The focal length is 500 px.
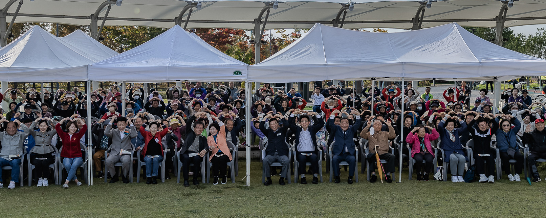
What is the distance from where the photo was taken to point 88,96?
775cm

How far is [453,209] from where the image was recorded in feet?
20.7

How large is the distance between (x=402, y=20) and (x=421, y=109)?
28.1 ft

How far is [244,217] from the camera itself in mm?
5981

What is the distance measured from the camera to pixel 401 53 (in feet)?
28.3

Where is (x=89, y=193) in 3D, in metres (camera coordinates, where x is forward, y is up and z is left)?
(7.19, -1.23, 2.68)

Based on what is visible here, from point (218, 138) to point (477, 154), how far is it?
4109mm

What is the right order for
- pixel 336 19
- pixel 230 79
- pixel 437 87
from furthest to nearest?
pixel 437 87, pixel 336 19, pixel 230 79

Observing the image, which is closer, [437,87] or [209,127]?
[209,127]

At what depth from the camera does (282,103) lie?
1171 centimetres

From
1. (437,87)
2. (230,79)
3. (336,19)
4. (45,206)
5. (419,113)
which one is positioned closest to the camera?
(45,206)

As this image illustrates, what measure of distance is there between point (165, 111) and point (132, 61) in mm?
4153

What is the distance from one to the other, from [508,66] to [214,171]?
4918 millimetres

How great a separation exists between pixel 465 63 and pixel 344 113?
223 centimetres

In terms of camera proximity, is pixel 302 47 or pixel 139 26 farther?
pixel 139 26

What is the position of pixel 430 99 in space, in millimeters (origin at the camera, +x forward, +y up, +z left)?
(14848, 297, -4650)

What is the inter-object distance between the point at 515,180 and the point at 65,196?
683cm

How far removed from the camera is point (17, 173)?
757 cm

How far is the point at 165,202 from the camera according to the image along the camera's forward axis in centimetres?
666

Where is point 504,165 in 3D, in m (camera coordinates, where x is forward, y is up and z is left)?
(8.18, -0.92, -3.75)

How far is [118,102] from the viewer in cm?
1246

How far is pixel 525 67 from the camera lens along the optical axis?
7922mm
